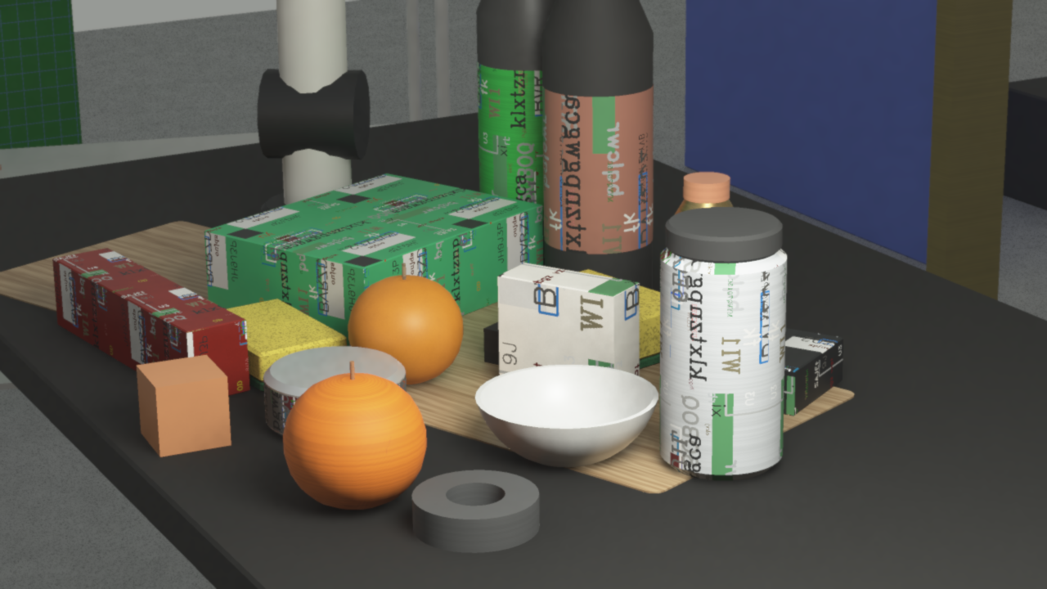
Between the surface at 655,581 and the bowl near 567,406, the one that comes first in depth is the surface at 655,581.
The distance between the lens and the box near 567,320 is 142 centimetres.
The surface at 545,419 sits 138 centimetres from the camera.
